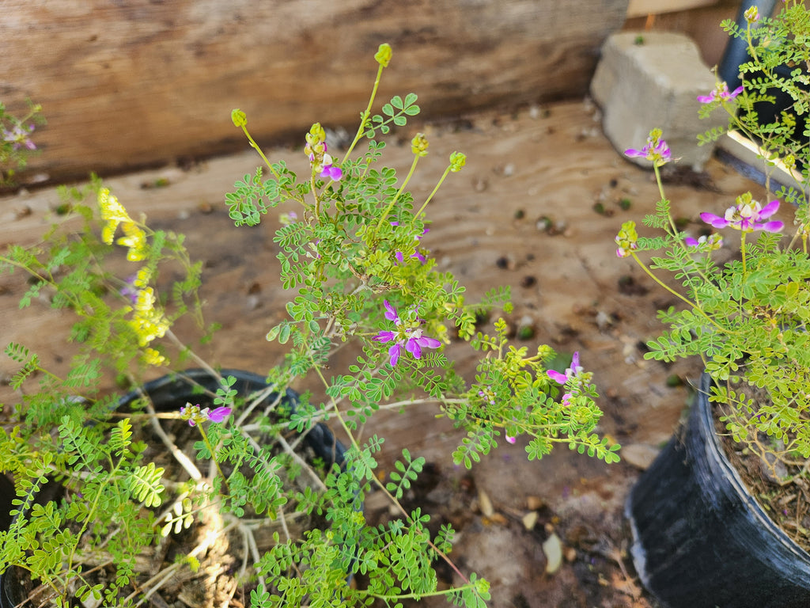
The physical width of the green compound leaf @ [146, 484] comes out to 0.015 m.
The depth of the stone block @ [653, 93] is 0.642 m.
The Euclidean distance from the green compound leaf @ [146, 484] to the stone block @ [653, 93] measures 0.576 m.
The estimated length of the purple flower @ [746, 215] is 0.033 m.
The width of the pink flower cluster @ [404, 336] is 0.030 m.
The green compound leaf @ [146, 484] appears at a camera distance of 0.284 m.
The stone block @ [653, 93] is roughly 0.121 m across.
